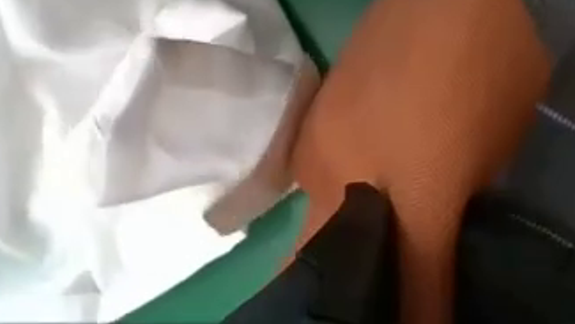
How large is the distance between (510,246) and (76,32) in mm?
195

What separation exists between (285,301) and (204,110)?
14.8 cm

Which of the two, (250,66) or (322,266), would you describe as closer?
(322,266)

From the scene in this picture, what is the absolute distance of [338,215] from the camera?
89 millimetres

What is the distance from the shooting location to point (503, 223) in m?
0.08

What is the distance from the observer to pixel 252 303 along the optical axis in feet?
0.21

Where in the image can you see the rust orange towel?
[423, 169]

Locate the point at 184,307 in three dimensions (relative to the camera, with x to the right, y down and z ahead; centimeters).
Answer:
(-4.1, 5.9, 24.8)

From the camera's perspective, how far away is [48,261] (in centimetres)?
26.0

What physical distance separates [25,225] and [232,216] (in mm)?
95

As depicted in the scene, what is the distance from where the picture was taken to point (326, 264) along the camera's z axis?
72 millimetres

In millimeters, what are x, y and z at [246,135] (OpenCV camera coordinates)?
(-14, -10, 210)

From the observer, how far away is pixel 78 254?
0.825 feet

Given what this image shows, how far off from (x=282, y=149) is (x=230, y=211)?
30 millimetres

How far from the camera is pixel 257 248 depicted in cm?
23.8

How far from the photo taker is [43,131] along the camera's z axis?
0.25 metres

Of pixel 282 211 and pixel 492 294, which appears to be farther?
pixel 282 211
